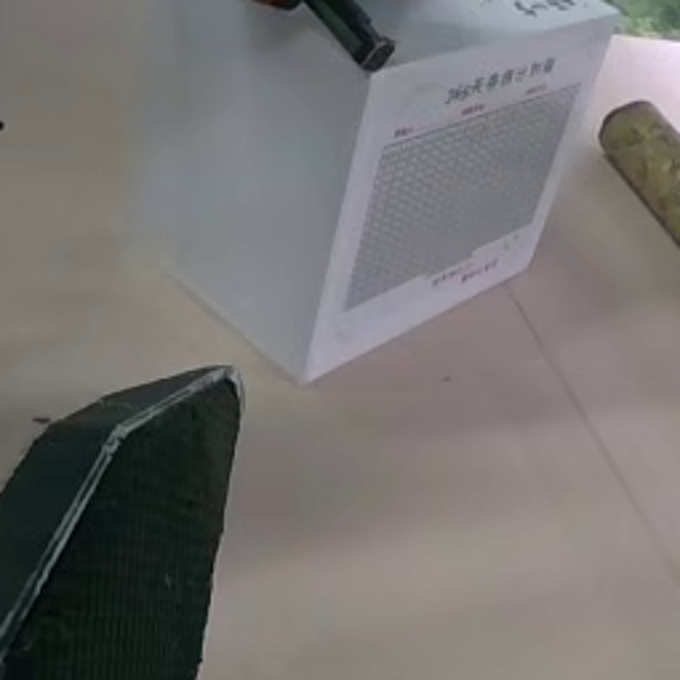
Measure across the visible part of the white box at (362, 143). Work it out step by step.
True span ≈ 19.4 cm
Endpoints: (147, 196), (587, 89)
Span in the image = √((587 − 147)² + (196 − 89)²) = 453 px
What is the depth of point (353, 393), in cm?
43.0
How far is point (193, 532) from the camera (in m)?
0.088
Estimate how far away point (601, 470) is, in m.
0.435
